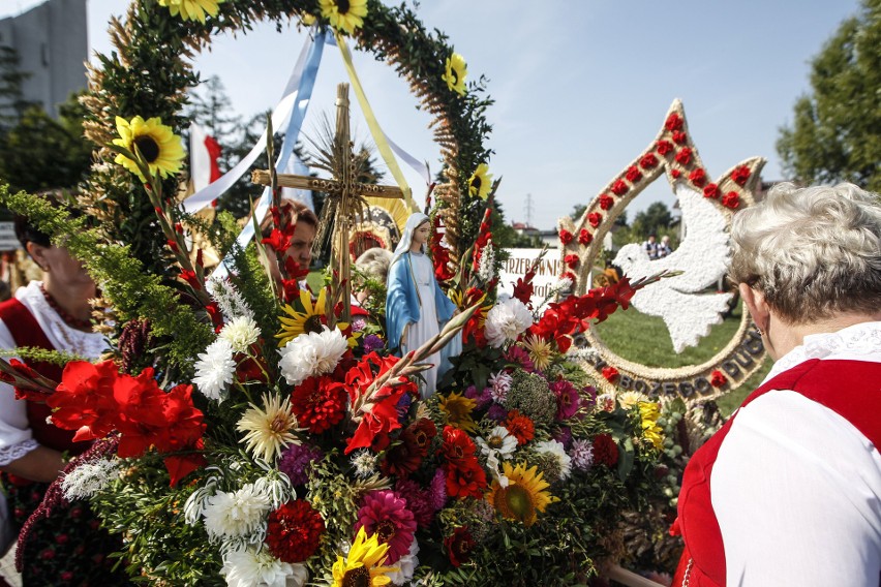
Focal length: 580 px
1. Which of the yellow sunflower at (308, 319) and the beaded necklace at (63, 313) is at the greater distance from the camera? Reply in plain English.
The beaded necklace is further away.
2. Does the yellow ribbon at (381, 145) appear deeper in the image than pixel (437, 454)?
yes
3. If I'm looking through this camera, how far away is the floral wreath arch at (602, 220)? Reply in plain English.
About 2.863 metres from the camera.
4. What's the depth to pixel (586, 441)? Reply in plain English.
Looks like 1.197 metres.
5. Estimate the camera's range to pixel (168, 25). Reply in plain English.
Around 0.995 metres.
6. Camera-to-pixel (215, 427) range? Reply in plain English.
The depth is 0.964 metres.
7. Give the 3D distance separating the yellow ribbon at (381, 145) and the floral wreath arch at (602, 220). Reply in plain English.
About 1.707 metres.
